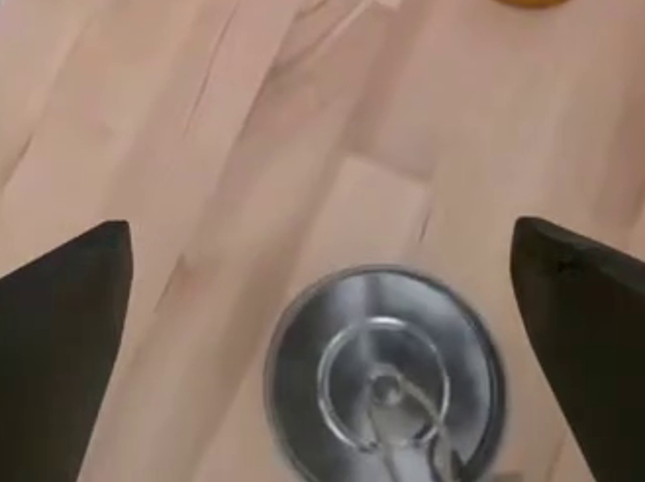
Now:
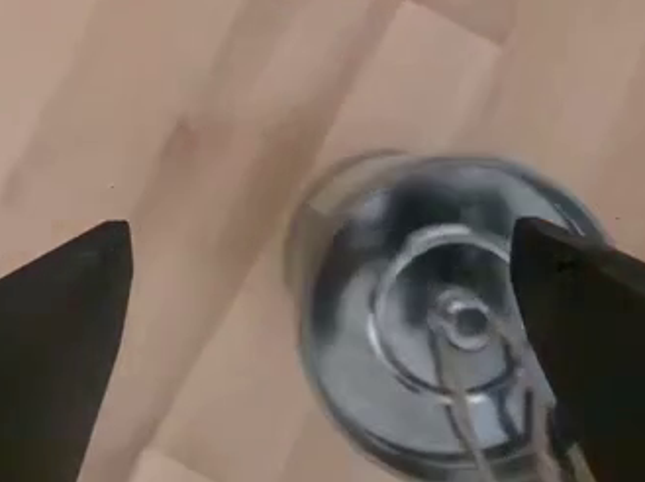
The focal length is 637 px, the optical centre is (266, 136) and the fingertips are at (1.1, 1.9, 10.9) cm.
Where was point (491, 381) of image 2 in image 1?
[414, 436]
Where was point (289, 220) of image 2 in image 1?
[270, 337]
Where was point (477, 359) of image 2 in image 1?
[401, 415]
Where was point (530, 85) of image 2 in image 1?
[454, 213]
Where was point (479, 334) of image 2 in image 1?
[400, 394]
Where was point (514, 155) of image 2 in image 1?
[444, 271]
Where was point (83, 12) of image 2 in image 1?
[101, 179]
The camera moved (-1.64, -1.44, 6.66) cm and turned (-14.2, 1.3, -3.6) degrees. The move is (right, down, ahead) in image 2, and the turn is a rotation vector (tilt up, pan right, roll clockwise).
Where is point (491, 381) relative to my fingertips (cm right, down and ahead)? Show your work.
Same point in image 1: (414, 436)
Lens distortion: small
With the camera's turn undone = (414, 436) rotated by (14.2, -1.3, 3.6) degrees = (375, 267)
Parallax in x = 375 - 491 = -116 px
Pixels from centre = 375 - 266 = 109 px
Depth = (focal length * move right - pixels from centre * move ahead) / parallax = (637 * (-1.64) - 109 * 6.66) / (-116) = (-1044.68 - 725.94) / (-116) = -1770.62 / (-116) = 15.3 cm
Right of the camera = (x - centre x) * depth / focal length = (491 - 266) * 15.3 / 637 = 5.4 cm
Down from the camera = (y - centre y) * depth / focal length = (381 - 136) * 15.3 / 637 = 5.9 cm
Offset = (right, down, depth) - fingertips = (5.4, 5.9, 15.3) - (1.1, 1.9, 10.9) = (4.3, 4.0, 4.4) cm
Would closing now pinch that exact spot? no
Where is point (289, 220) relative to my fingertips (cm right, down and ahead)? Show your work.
Same point in image 1: (270, 337)
Lens distortion: small
With the camera's turn undone = (270, 337) rotated by (14.2, -1.3, 3.6) degrees = (248, 172)
Parallax in y = 172 - 220 = -48 px
Pixels from centre = 172 - 136 = 36 px
Depth = (focal length * move down - pixels from centre * move ahead) / parallax = (637 * (-1.44) - 36 * 6.66) / (-48) = (-917.28 - 239.76) / (-48) = -1157.04 / (-48) = 24.1 cm
Right of the camera = (x - centre x) * depth / focal length = (289 - 266) * 24.1 / 637 = 0.9 cm
Down from the camera = (y - centre y) * depth / focal length = (220 - 136) * 24.1 / 637 = 3.2 cm
Offset = (right, down, depth) - fingertips = (0.9, 3.2, 24.1) - (1.1, 1.9, 10.9) = (-0.2, 1.3, 13.2) cm
Would closing now pinch that exact spot? no
